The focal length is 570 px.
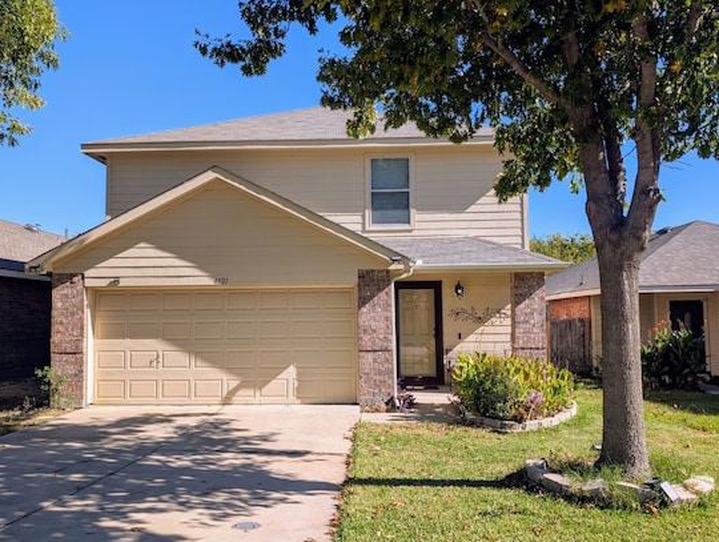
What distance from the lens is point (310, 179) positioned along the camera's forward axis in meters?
14.3

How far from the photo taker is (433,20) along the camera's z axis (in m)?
6.62

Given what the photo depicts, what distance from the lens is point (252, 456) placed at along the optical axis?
769 centimetres

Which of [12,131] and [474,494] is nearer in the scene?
[474,494]

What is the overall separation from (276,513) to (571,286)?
15.8 metres

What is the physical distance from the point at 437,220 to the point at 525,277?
2.73 metres

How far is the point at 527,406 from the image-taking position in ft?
31.3

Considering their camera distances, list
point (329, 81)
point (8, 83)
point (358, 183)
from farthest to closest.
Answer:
point (358, 183) > point (8, 83) > point (329, 81)

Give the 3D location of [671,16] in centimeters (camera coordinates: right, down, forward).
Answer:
(338, -275, 631)

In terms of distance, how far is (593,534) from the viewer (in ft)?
15.8

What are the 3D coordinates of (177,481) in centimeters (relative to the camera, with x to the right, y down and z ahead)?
(-211, 244, 651)

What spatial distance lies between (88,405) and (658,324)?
1450 cm

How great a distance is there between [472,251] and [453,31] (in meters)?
7.03

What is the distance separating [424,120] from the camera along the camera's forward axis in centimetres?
836

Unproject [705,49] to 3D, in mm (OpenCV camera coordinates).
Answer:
(3455, -2211, 5833)

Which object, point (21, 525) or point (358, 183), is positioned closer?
point (21, 525)

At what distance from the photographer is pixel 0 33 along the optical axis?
394 inches

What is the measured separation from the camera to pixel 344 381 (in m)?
11.6

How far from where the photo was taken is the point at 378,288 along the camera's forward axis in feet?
37.1

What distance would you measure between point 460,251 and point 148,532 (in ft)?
31.4

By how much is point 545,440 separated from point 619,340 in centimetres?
303

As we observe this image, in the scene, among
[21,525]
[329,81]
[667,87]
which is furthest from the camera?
[329,81]
